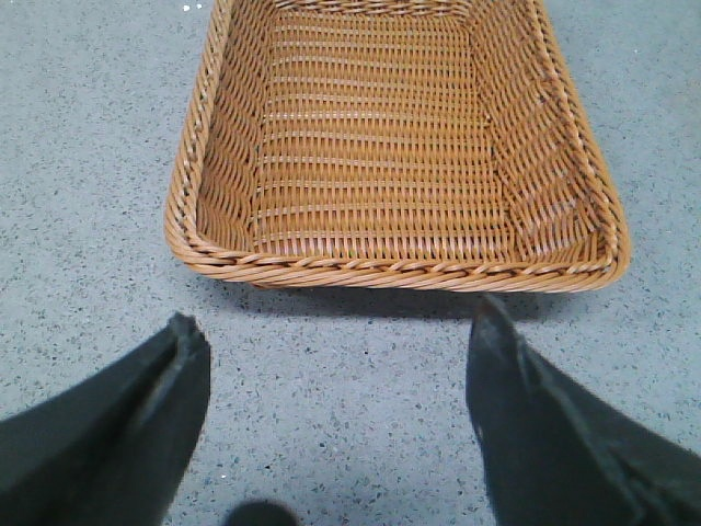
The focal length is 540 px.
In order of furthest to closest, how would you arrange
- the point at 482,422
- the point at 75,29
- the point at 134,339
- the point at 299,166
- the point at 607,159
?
1. the point at 75,29
2. the point at 607,159
3. the point at 299,166
4. the point at 134,339
5. the point at 482,422

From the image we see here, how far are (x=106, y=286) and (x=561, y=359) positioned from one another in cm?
26.7

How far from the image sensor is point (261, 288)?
0.32m

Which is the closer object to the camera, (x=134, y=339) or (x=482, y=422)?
(x=482, y=422)

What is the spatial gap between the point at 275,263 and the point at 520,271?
0.395ft

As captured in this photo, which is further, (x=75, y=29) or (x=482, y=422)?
(x=75, y=29)

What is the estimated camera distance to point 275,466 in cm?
26.6

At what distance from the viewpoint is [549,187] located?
33.4 centimetres

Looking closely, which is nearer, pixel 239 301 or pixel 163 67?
pixel 239 301

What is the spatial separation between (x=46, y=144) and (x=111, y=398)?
14.34 inches

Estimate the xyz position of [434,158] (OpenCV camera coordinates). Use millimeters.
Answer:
(58, -57, 379)

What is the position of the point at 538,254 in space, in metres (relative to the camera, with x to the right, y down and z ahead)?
(0.113, 0.010, 0.327)

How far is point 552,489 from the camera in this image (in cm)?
7.8

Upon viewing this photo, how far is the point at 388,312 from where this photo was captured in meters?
0.32

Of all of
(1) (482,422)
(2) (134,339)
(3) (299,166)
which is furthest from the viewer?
(3) (299,166)

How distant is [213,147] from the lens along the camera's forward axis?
31.4 cm

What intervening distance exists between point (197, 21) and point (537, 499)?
1.583 ft

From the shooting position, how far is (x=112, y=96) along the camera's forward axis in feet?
1.35

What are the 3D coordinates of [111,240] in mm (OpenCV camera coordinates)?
(-149, 1, 336)

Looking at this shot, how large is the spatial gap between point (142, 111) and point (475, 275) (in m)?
0.28

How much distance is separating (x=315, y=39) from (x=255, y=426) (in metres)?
0.32

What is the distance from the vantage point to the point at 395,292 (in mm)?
328

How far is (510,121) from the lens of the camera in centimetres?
38.3
